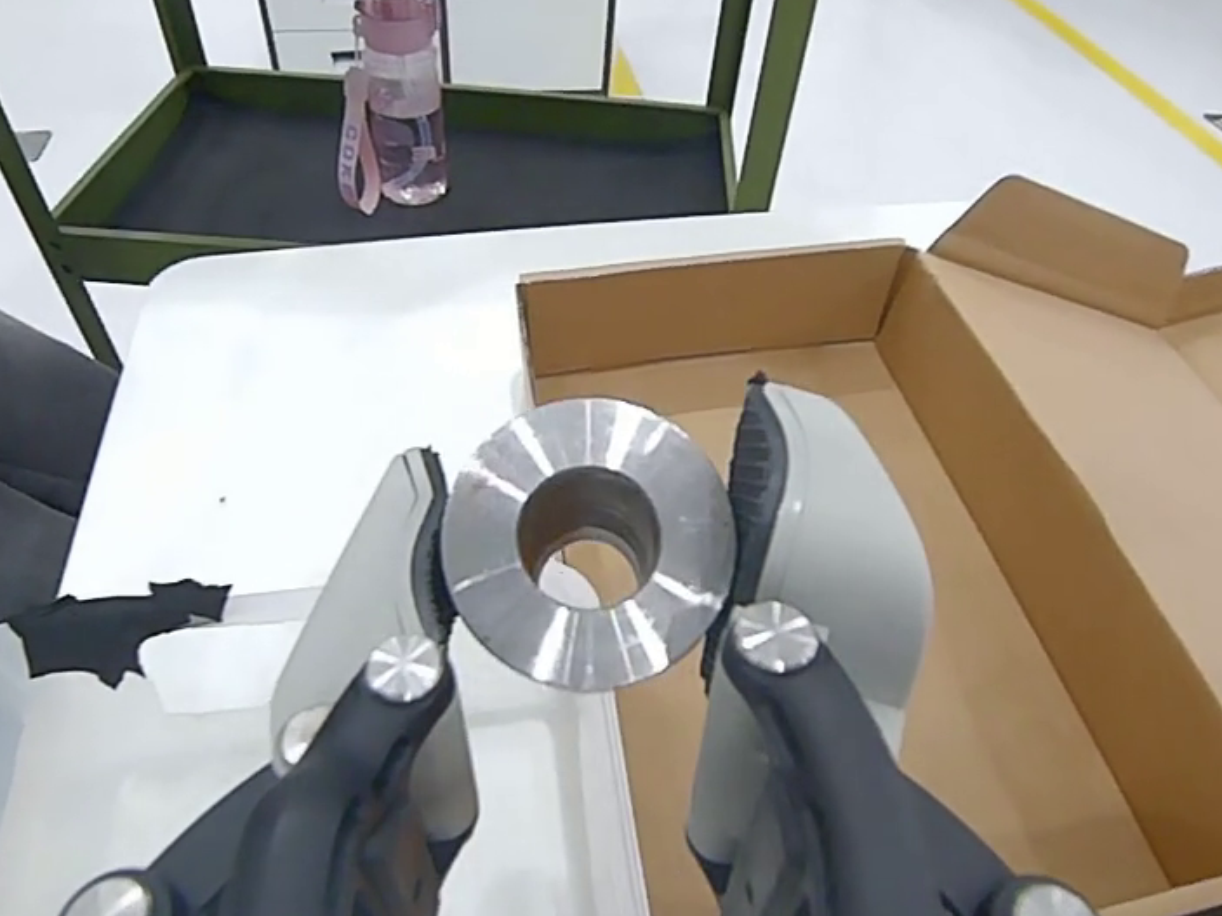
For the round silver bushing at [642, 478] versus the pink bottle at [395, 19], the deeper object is the pink bottle.
